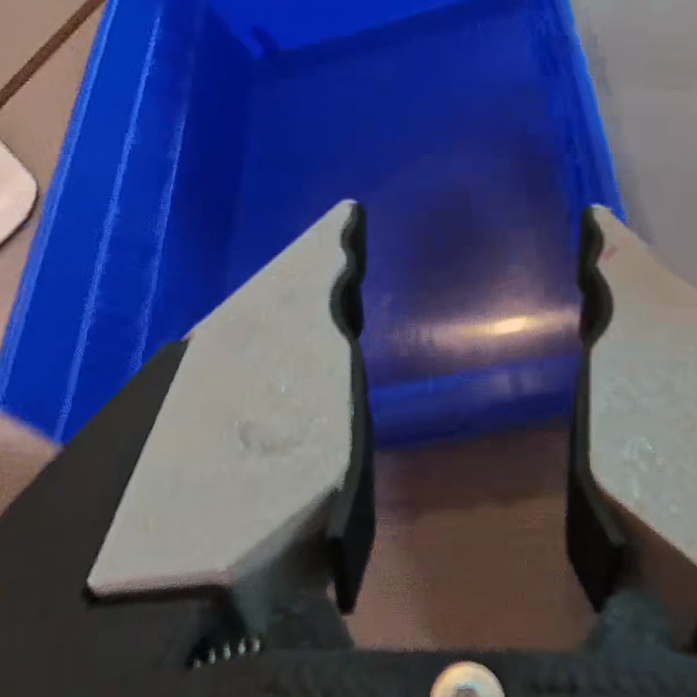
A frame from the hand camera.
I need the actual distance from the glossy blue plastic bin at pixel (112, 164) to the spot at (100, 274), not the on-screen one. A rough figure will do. Approximately 53 mm.
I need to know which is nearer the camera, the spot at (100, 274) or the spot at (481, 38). The spot at (100, 274).
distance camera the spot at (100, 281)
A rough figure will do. Approximately 269 mm.
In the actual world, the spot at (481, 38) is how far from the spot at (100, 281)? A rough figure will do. Approximately 234 mm.
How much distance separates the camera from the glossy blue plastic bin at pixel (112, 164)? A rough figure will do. Approximately 288 mm.
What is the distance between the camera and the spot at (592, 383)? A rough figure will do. Approximately 82 mm.
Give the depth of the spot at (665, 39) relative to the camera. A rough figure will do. Approximately 293 mm.
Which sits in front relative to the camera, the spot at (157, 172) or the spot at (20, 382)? The spot at (20, 382).
